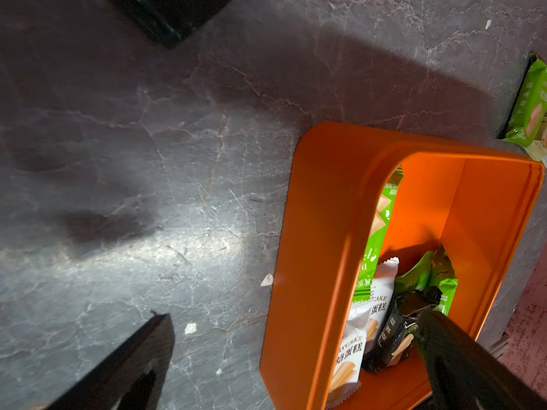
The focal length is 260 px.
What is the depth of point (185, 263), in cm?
13.2
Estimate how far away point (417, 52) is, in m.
0.17
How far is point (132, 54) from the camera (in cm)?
9.6
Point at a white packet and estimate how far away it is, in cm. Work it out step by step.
Location: (383, 282)
Endpoints: (368, 351), (388, 259)
Size in pixels = √((388 - 368)² + (351 - 259)²) = 94 px
True size ≈ 7.7 cm
Distance from the camera = focal length · true size / size in pixels = 260 · 7.7 / 94 = 21.3 cm
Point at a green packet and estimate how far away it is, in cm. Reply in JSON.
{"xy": [540, 81], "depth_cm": 24.5}
